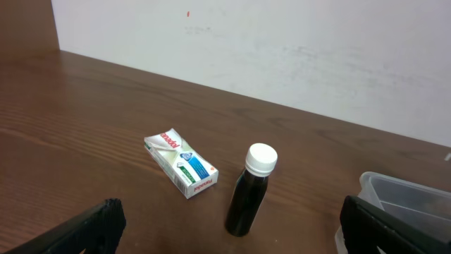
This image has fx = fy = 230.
From the lens, the white cap is about 22.2 centimeters away.
From the lens, the smooth white Panadol packet is about 29.5 centimeters away.
The real width of the smooth white Panadol packet is roughly 4.9 centimeters.
To fit around the white cap, the fingers should spread 2.8 centimeters.
